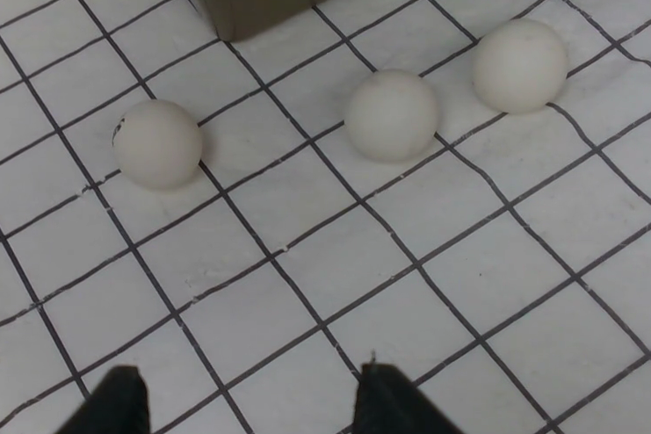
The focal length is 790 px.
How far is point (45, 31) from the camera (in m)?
0.42
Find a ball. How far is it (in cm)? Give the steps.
Position in the image: (155, 138)
Opposite edges: (112, 145), (202, 145)
Apparent span = 202 − 112 = 90 px
Actual span ≈ 3.9 cm
Depth = focal length × actual span / apparent span = 790 × 3.9 / 90 = 34.2 cm
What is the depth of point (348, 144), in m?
0.36
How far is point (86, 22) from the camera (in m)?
0.42
